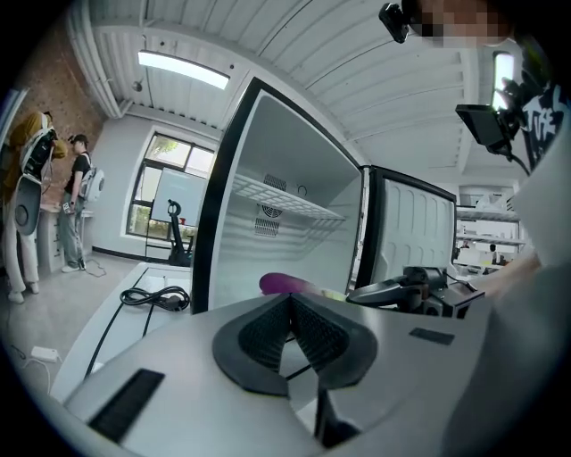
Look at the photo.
### Which is further off, the point at (x=376, y=228) or the point at (x=252, y=136)? Use a full sentence.
When the point at (x=376, y=228) and the point at (x=252, y=136) are compared by camera distance, the farther is the point at (x=376, y=228).

### Which is further off, the point at (x=193, y=147) or the point at (x=163, y=227)? Use a full sentence.
When the point at (x=193, y=147) and the point at (x=163, y=227) are compared by camera distance, the farther is the point at (x=193, y=147).

### Which is further off, the point at (x=252, y=123) or the point at (x=324, y=122)? Use a full sentence.
When the point at (x=252, y=123) and the point at (x=324, y=122) are compared by camera distance, the farther is the point at (x=324, y=122).

### What distance is the point at (x=376, y=173) from the camera at? (Unit: centimeters) Use a full sentence.
From the lens, the point at (x=376, y=173) is about 36.6 centimetres away.

### Calculate the distance from the point at (x=376, y=228) to the point at (x=252, y=136). (Unit: centimeters) Use a full sentence.
A straight line from the point at (x=376, y=228) to the point at (x=252, y=136) would be 41.6 centimetres long.

